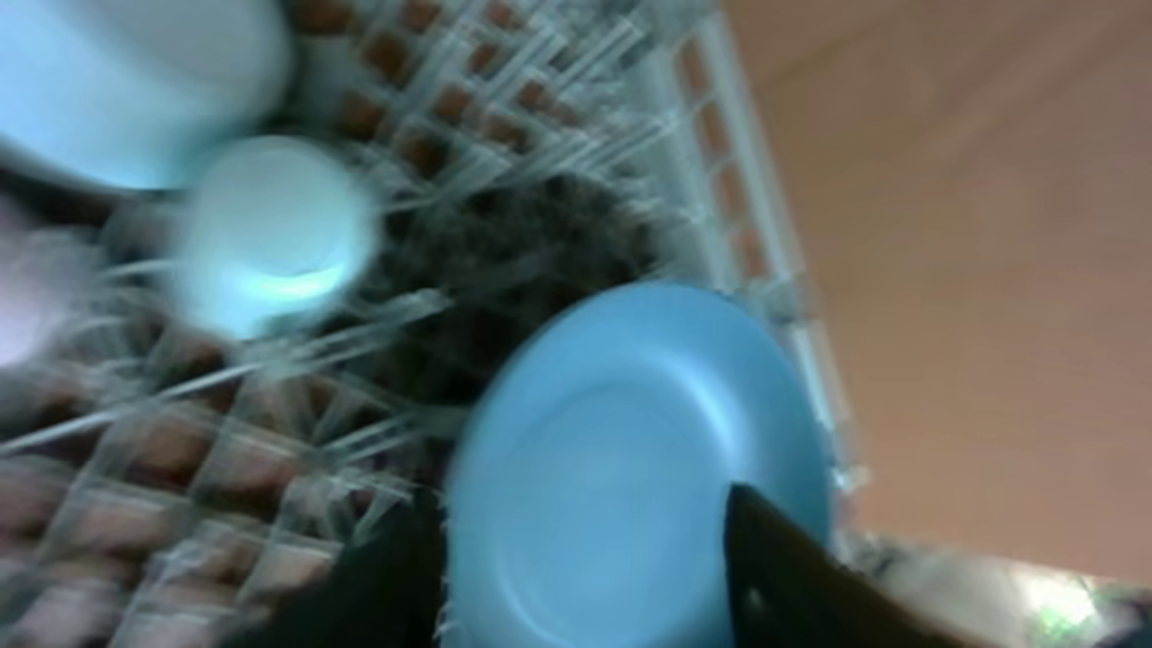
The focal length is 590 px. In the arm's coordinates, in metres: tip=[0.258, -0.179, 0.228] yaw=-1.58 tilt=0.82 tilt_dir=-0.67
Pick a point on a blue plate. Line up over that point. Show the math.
Blue plate: at (641, 411)
Spot straight below the gripper: (315, 463)
Error right in the image ~ 0.135 m
Error up in the image ~ 0.026 m
Image right, in the arm's axes = (cos(yaw), sin(yaw)) = (cos(-1.58), sin(-1.58)) = (-0.009, -1.000)
Image up, in the arm's axes = (-sin(yaw), cos(yaw)) = (1.000, -0.009)
Move = error right * image right + error up * image up = 0.135 * (-0.009, -1.000) + 0.026 * (1.000, -0.009) = (0.025, -0.135) m
Target = tip + move = (0.258, -0.179) + (0.025, -0.135) = (0.283, -0.314) m
Distance to move = sqrt(0.025**2 + (-0.135)**2) = 0.137 m
Lined up to begin with (within 0.02 m)? 0.137 >= 0.02, so no
